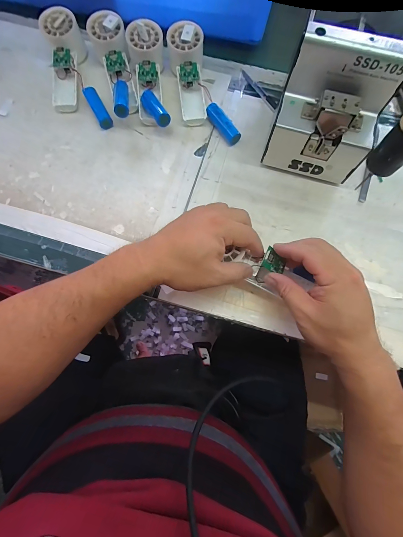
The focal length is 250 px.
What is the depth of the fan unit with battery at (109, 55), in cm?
41.0
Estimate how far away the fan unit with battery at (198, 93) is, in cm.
40.2
